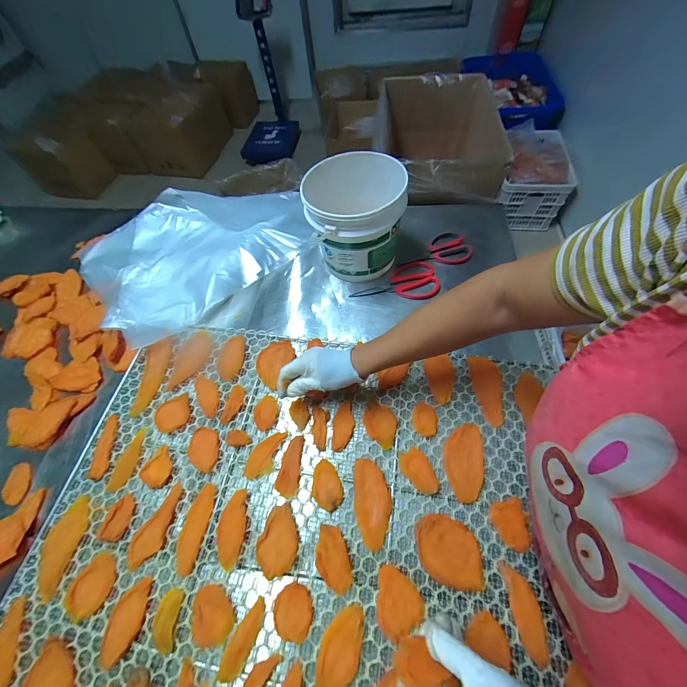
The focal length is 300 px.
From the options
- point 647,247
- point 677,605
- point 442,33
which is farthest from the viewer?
point 442,33

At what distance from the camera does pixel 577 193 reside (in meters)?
1.333

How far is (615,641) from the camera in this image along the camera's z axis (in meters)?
0.195

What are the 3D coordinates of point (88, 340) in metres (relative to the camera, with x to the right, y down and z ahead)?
(-0.523, -0.005, 0.618)

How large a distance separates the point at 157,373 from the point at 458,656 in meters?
0.591

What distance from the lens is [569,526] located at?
234mm

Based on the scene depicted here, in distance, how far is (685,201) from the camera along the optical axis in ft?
0.587

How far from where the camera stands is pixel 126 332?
0.593m

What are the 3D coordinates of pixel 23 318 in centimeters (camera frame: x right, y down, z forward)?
(-68.7, -5.4, 64.6)

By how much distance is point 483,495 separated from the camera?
0.437 metres

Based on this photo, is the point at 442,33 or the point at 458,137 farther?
the point at 442,33

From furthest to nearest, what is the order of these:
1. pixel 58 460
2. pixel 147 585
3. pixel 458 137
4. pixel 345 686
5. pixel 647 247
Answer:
1. pixel 458 137
2. pixel 58 460
3. pixel 147 585
4. pixel 345 686
5. pixel 647 247

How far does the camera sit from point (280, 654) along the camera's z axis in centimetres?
37.3

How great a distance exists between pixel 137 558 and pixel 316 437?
30.0 cm

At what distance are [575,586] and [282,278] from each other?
2.122 feet

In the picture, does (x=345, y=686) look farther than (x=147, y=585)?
No

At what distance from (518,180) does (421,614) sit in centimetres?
153.1

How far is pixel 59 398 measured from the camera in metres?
0.565

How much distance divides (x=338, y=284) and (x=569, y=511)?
53.8cm

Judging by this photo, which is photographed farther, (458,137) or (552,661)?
(458,137)

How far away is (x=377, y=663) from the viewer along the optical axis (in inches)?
14.13

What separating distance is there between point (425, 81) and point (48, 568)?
127.6 cm

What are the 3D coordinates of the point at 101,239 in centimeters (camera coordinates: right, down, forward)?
(-62.2, -26.7, 77.3)
